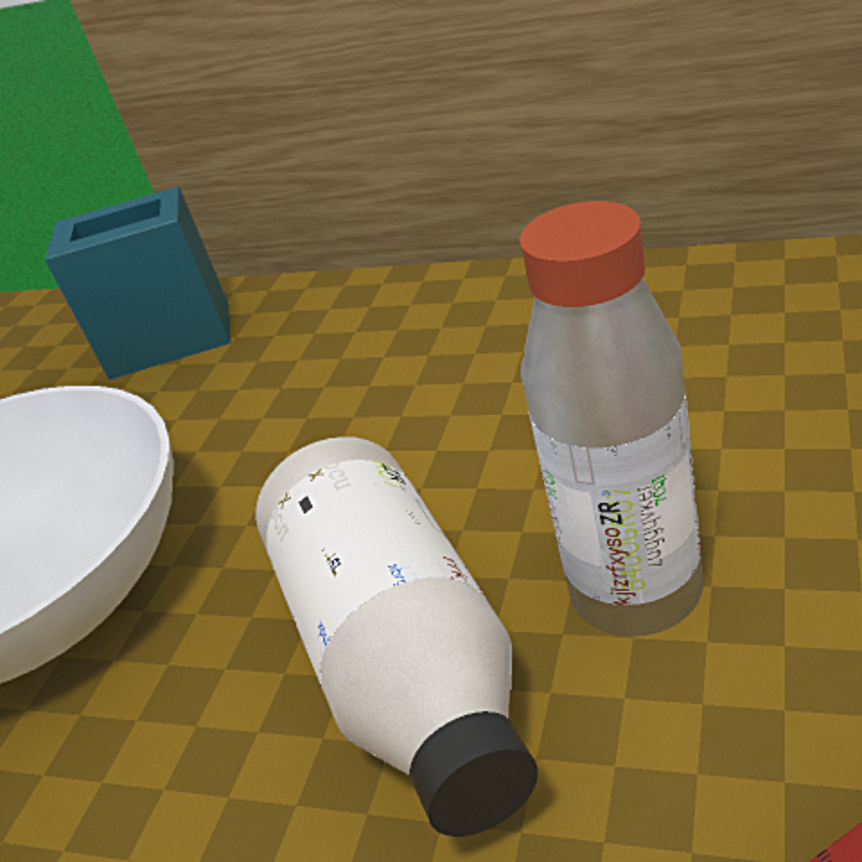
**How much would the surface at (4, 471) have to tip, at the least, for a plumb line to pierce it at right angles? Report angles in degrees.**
approx. 54 degrees

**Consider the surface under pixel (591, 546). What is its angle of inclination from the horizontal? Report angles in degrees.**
approx. 90 degrees

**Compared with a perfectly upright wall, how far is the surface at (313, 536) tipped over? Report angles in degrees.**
approx. 65 degrees

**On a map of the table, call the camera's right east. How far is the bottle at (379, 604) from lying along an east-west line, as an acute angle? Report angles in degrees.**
approx. 68 degrees

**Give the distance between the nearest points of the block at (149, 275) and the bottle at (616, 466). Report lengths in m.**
approx. 0.248 m

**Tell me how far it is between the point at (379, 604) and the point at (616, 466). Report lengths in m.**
approx. 0.074 m

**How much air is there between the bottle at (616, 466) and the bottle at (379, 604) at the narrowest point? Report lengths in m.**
approx. 0.028 m

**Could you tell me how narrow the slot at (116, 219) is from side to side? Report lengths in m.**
approx. 0.022 m

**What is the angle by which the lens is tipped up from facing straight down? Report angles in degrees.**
approx. 53 degrees

